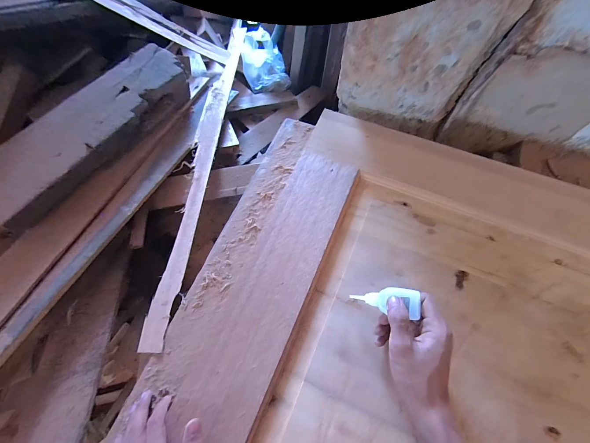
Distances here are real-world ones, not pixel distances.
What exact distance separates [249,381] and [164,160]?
47.9 centimetres

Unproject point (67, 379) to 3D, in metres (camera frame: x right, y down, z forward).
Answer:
(-0.371, 0.258, 0.433)

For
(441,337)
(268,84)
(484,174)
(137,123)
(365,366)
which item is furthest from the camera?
(268,84)

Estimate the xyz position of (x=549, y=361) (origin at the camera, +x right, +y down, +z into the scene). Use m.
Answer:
(0.323, 0.178, 0.338)

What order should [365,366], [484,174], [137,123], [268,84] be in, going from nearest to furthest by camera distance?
[365,366] < [484,174] < [137,123] < [268,84]

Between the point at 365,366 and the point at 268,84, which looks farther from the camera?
the point at 268,84

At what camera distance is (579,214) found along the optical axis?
40.6cm

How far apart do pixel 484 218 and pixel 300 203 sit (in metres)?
0.288

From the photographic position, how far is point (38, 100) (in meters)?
0.611

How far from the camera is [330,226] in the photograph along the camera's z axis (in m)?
0.410

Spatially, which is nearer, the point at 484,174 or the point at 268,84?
the point at 484,174

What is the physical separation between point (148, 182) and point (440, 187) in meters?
0.559

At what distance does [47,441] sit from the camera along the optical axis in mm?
399

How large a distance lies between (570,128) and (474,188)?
238 millimetres

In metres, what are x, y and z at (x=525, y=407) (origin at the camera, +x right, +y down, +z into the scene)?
(0.276, 0.223, 0.318)

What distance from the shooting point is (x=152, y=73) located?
58.9cm

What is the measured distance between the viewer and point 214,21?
1.050 m

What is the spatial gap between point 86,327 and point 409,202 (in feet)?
1.958

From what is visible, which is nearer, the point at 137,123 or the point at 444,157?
the point at 444,157

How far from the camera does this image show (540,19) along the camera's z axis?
1.247 ft

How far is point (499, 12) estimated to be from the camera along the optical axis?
335mm

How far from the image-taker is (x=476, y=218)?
0.415m

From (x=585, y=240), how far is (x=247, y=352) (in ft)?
1.707
